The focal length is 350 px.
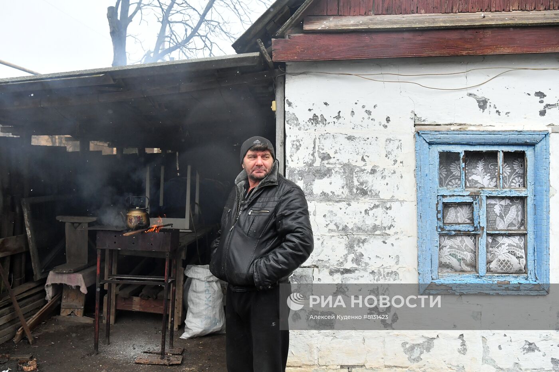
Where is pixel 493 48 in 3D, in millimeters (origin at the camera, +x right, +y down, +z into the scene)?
(2093, -1342, 3432)

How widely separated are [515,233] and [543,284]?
538 millimetres

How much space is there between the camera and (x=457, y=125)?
350 cm

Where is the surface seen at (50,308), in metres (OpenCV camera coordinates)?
(-3.50, 1.88, 5.38)

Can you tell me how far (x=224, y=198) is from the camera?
7.78m

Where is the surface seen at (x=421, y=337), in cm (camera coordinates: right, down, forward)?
(142, 152, 350)

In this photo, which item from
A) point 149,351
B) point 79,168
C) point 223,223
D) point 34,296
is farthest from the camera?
point 79,168

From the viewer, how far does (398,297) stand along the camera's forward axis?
3518 millimetres

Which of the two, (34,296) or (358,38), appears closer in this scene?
(358,38)

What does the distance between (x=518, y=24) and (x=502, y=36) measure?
0.17 meters

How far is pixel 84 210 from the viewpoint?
250 inches

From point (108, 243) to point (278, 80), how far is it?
9.29ft

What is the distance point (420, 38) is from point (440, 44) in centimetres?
20

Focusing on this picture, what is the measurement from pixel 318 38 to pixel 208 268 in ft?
10.9

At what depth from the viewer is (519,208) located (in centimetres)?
357

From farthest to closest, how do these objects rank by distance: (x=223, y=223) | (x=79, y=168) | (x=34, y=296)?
(x=79, y=168) → (x=34, y=296) → (x=223, y=223)

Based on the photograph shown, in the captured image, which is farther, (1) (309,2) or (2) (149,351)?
(2) (149,351)

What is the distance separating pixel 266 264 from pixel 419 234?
1.73 metres

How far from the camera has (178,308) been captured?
201 inches

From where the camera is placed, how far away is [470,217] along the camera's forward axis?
3.58 m

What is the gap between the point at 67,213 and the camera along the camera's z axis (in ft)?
20.4

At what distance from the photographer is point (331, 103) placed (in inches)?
140

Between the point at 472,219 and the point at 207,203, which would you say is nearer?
the point at 472,219
